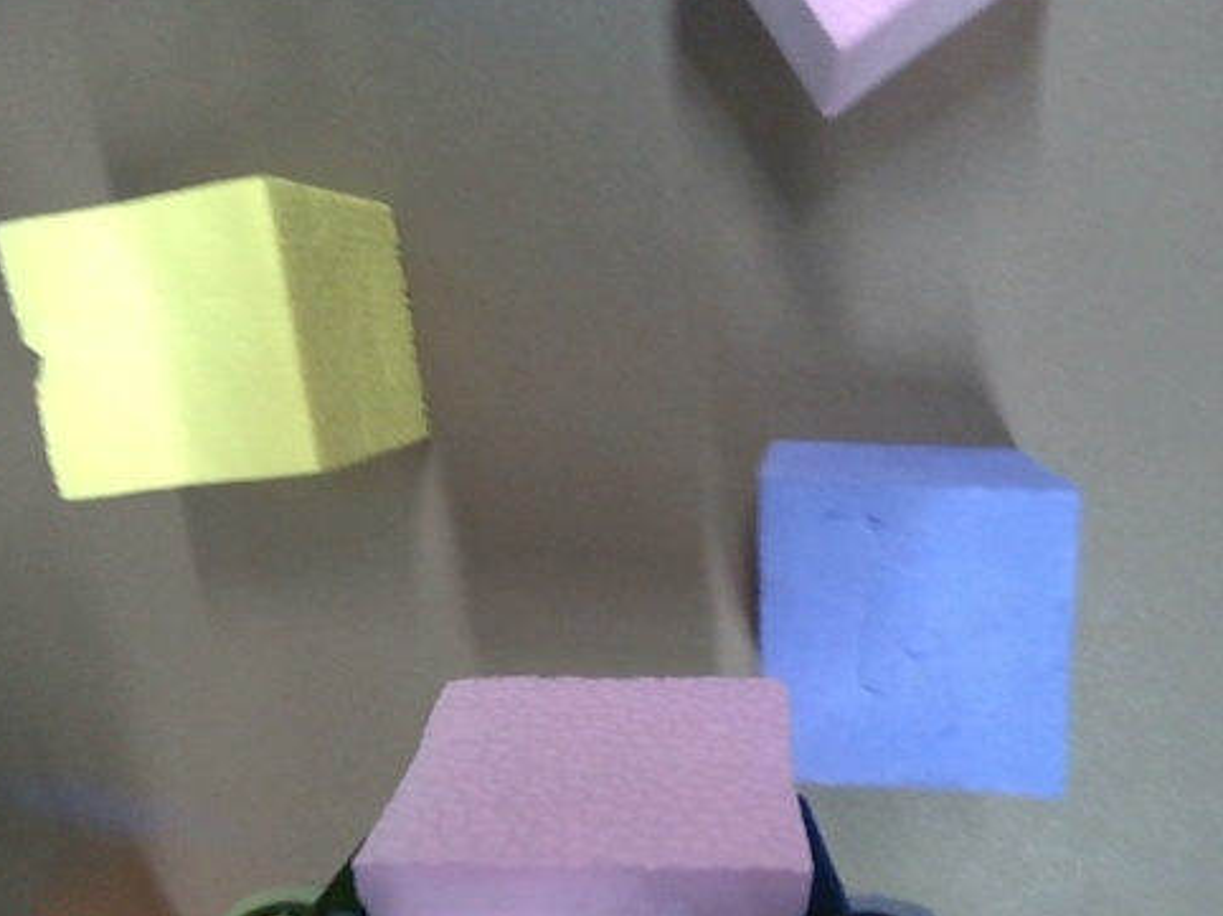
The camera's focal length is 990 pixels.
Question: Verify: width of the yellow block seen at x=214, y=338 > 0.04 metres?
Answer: yes

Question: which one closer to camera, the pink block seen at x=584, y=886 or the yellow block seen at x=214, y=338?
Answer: the pink block

